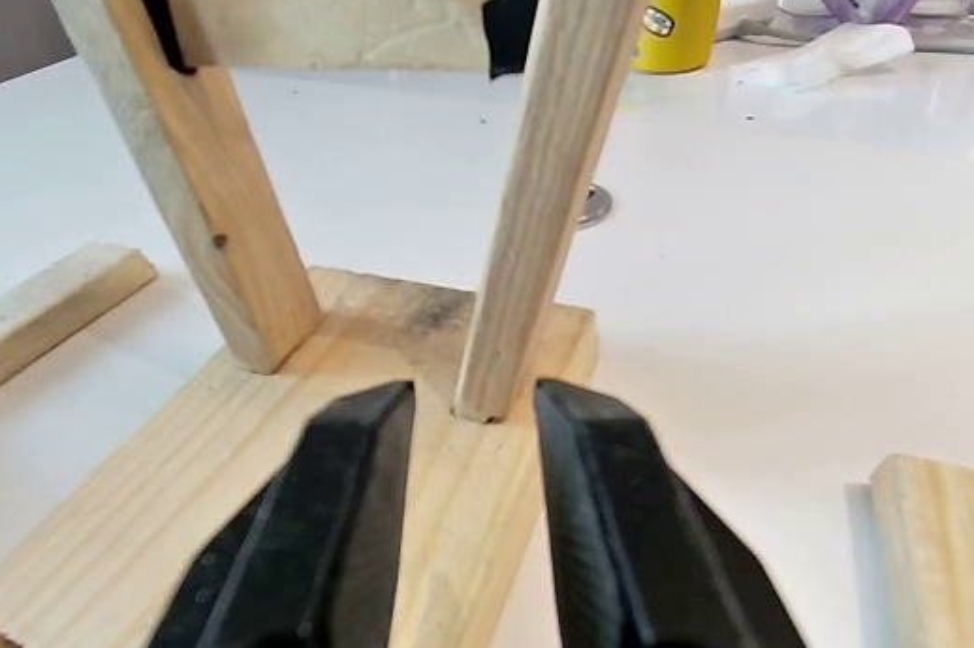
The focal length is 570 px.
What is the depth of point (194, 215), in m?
0.18
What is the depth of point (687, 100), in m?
0.43
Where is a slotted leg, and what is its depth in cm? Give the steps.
Pixel: (183, 126)
Opposite edges: (127, 142), (234, 90)
Size in the image = √((234 − 127)² + (142 − 90)²) = 119 px
Real size ≈ 3.6 cm
Distance from the camera = focal length × real size ÷ size in the image = 570 × 3.6 ÷ 119 = 17.2 cm
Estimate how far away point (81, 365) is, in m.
0.27
